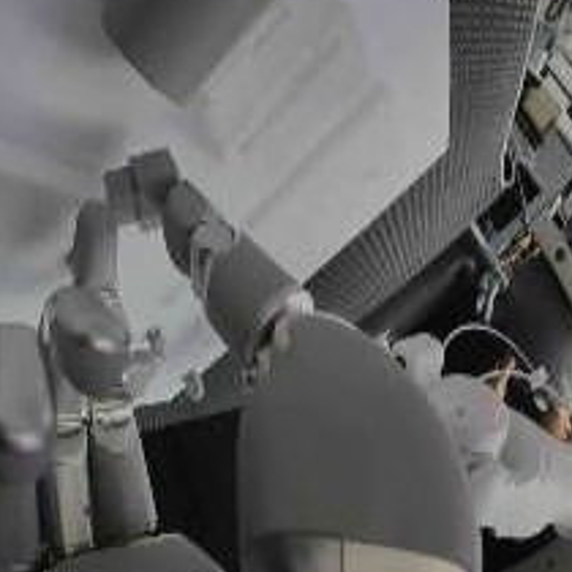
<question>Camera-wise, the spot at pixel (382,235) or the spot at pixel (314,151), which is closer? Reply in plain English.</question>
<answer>The spot at pixel (314,151).</answer>
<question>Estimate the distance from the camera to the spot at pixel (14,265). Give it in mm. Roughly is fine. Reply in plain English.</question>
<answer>Its depth is about 130 millimeters.</answer>
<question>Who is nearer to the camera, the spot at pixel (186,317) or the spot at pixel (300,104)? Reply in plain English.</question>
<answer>The closer one is the spot at pixel (300,104).</answer>
